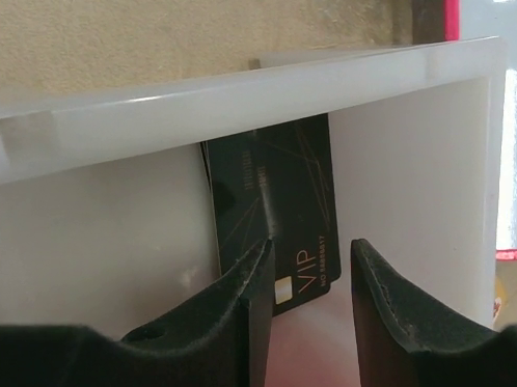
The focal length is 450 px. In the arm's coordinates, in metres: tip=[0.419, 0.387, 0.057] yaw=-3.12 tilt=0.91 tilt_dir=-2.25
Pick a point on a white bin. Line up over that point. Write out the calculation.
White bin: pixel (41, 218)
Spot straight below the gripper: (253, 222)
Error right in the picture: about -0.071 m
Error up in the picture: about 0.013 m
Picture right, in the arm's axes = (cos(yaw), sin(yaw)) = (cos(-3.12), sin(-3.12)) = (-1.000, -0.022)
Picture up, in the arm's axes = (-sin(yaw), cos(yaw)) = (0.022, -1.000)
Move = error right * picture right + error up * picture up = -0.071 * (-1.000, -0.022) + 0.013 * (0.022, -1.000) = (0.071, -0.011) m
New position = tip + move = (0.419, 0.387) + (0.071, -0.011) = (0.490, 0.376) m
Distance to move = sqrt(0.071^2 + (-0.011)^2) = 0.072 m
Already lined up (within 0.02 m)? 0.072 >= 0.02, so no
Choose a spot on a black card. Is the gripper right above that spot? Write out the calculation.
Black card: pixel (270, 164)
Spot straight below the gripper: (253, 222)
Error right in the picture: about 0.008 m
Error up in the picture: about 0.022 m
Picture right, in the arm's axes = (cos(yaw), sin(yaw)) = (cos(-3.12), sin(-3.12)) = (-1.000, -0.022)
Picture up, in the arm's axes = (-sin(yaw), cos(yaw)) = (0.022, -1.000)
Move = error right * picture right + error up * picture up = 0.008 * (-1.000, -0.022) + 0.022 * (0.022, -1.000) = (-0.008, -0.022) m
New position = tip + move = (0.419, 0.387) + (-0.008, -0.022) = (0.411, 0.365) m
Distance to move = sqrt((-0.008)^2 + (-0.022)^2) = 0.023 m
Lined up (within 0.02 m)? 0.023 >= 0.02, so no
